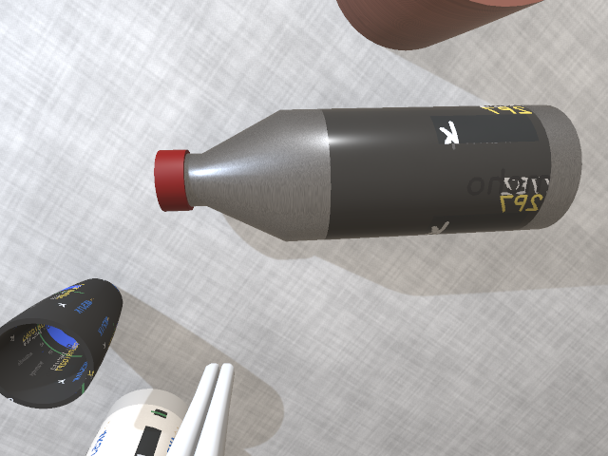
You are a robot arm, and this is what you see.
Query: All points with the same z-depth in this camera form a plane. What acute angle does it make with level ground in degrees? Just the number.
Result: 16
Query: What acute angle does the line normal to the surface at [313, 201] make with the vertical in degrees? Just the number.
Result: 13
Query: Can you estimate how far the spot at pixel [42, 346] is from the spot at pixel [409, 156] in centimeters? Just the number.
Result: 21.0
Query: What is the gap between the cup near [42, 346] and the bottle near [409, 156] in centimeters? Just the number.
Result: 6.1
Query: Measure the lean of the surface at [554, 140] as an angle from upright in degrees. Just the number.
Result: 59
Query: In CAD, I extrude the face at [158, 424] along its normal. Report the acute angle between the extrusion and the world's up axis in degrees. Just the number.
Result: 90
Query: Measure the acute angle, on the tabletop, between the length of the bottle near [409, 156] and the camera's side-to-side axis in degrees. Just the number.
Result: 1
